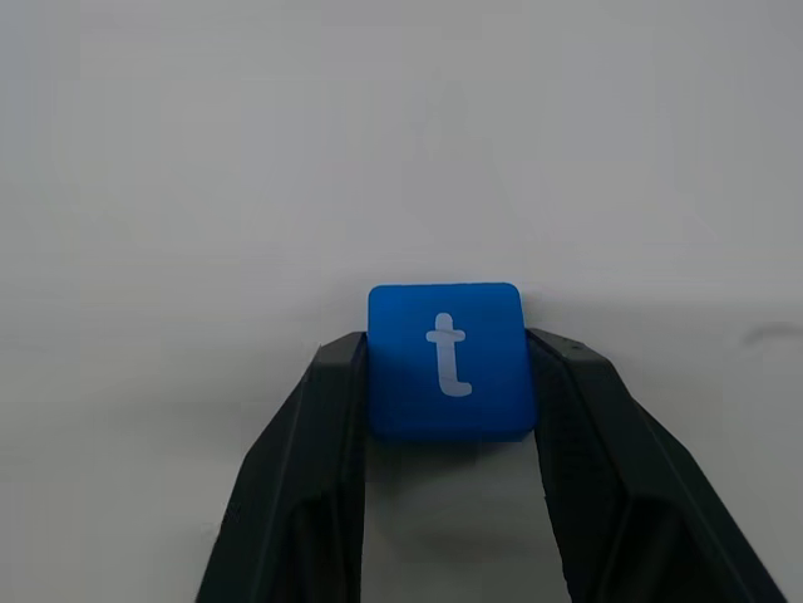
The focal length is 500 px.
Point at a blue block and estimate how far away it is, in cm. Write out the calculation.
Pixel: (449, 377)
Edge pixels: (450, 284), (453, 440)
Apparent size = √((453 − 450)² + (440 − 284)²) = 156 px
True size ≈ 3.1 cm
Distance from the camera = focal length × true size ÷ apparent size = 500 × 3.1 ÷ 156 = 9.9 cm
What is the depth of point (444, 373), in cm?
9.3
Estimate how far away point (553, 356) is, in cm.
8.2
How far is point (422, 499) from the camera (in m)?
0.102
